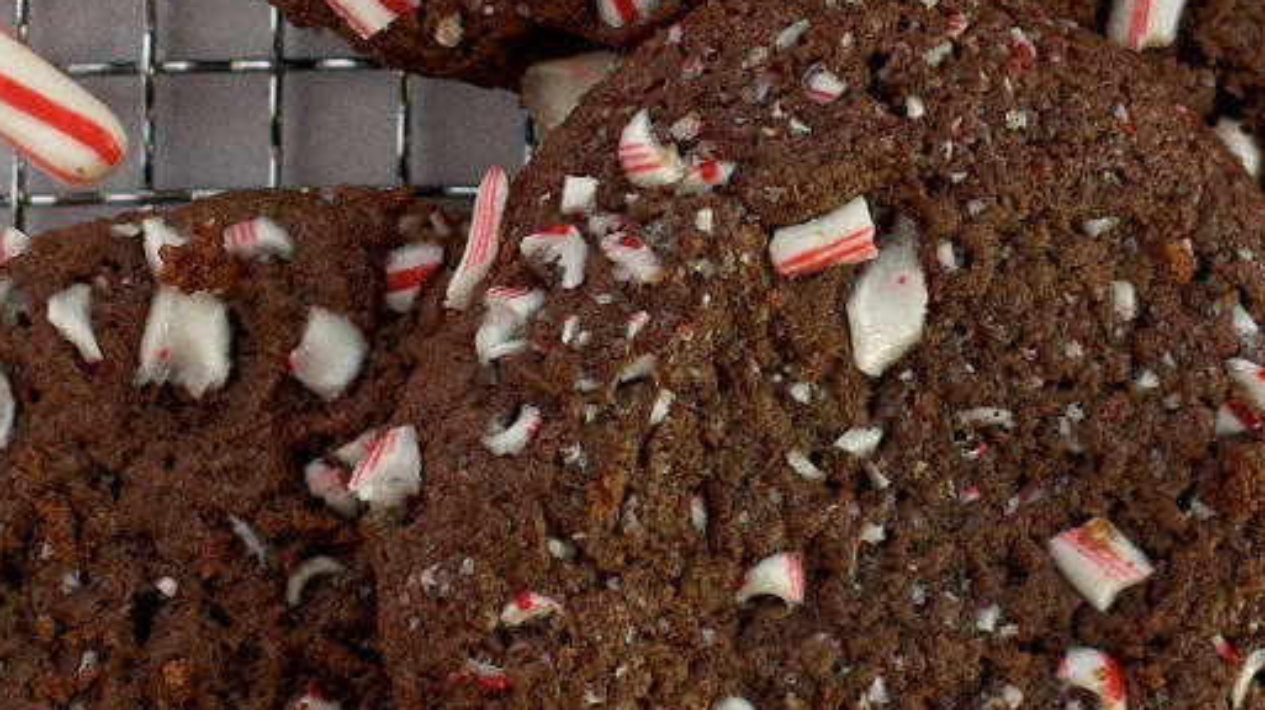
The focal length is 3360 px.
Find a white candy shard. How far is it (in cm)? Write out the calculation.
Pixel: (888, 304)
Edges: (871, 378), (906, 223)
Size in the image = sqrt((906 - 871)^2 + (378 - 223)^2) = 159 px
Real size ≈ 1.1 cm
Distance = focal length * real size / size in the image = 3360 * 1.1 / 159 = 23.2 cm
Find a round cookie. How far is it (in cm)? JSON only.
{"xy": [876, 511], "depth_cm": 23.8}
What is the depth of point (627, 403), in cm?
23.2
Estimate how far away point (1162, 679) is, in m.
0.24
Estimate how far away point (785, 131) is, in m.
0.23
